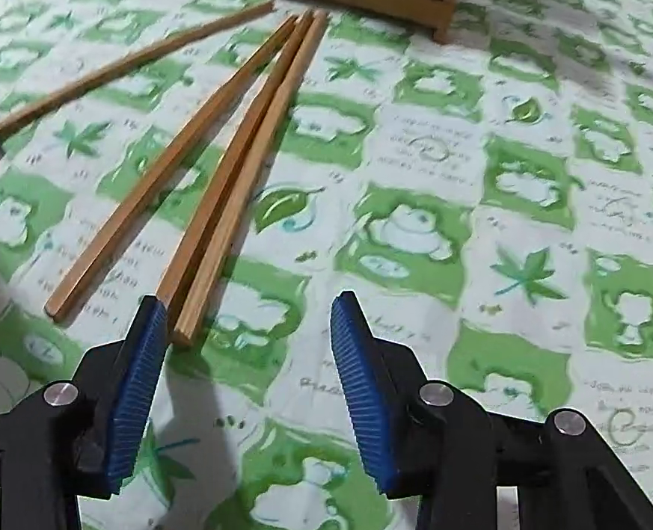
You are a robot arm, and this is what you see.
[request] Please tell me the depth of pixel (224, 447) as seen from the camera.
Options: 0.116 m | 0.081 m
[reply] 0.116 m
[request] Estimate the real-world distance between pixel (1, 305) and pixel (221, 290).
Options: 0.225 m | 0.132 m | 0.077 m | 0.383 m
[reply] 0.077 m
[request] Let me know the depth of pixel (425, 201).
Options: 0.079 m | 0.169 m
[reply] 0.169 m
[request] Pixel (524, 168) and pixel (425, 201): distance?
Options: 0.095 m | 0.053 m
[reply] 0.053 m
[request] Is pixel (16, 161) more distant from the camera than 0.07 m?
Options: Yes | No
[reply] Yes
